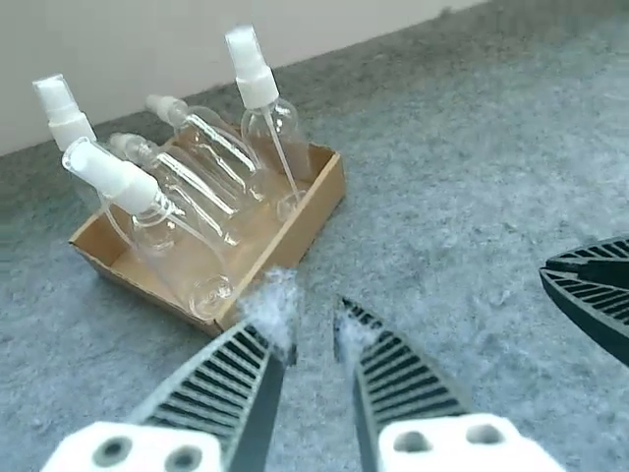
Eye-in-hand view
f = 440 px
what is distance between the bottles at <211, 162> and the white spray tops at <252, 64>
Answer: 11.0 cm
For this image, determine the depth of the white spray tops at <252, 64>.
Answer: 26.4 cm
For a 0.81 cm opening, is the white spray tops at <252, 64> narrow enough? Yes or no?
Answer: No
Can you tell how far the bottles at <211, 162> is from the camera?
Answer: 35.5 cm
